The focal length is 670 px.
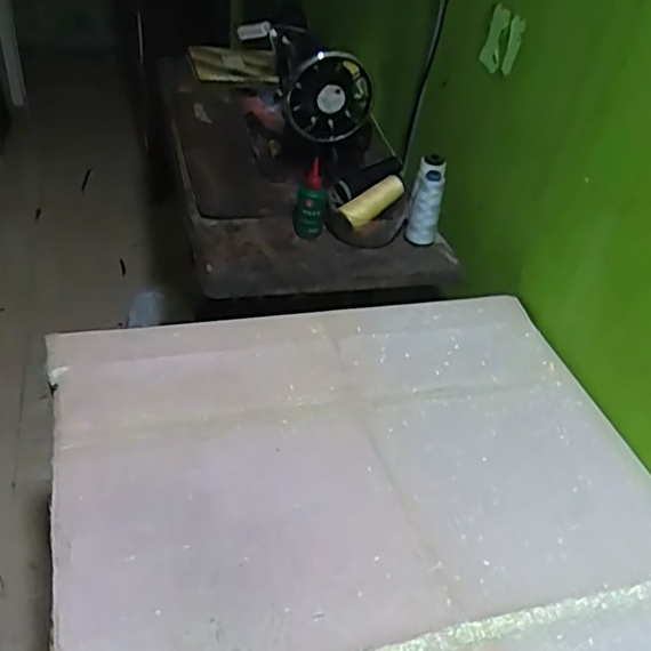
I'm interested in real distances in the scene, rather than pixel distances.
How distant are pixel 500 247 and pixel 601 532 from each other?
0.455 m

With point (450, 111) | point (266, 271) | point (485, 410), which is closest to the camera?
point (485, 410)

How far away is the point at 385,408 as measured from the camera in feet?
2.507

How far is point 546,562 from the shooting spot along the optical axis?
0.639 meters

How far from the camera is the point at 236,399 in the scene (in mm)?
748

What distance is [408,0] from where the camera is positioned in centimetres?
125.3

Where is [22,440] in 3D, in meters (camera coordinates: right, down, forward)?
(-0.705, 0.267, 1.568)

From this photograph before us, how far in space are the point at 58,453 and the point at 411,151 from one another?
32.50 inches

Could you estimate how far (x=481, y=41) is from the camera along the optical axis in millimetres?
1041

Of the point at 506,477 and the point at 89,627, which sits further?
the point at 506,477

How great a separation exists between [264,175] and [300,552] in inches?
28.53

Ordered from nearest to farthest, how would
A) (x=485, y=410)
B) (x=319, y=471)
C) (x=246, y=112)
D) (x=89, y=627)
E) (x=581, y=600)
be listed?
(x=89, y=627) < (x=581, y=600) < (x=319, y=471) < (x=485, y=410) < (x=246, y=112)

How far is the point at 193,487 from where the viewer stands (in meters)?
0.651

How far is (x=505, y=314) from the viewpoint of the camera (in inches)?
35.33

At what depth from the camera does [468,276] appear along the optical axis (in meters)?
1.026

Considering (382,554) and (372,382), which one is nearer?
(382,554)

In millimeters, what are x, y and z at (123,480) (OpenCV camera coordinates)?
(-194, 149, 648)

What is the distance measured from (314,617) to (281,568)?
53 mm

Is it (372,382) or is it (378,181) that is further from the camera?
(378,181)

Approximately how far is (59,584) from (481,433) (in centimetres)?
45.0

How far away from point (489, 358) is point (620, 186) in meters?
0.247

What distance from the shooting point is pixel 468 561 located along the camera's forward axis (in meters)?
0.626

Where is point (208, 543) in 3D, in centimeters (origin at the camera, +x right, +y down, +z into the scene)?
(-10.5, 19.6, 60.7)
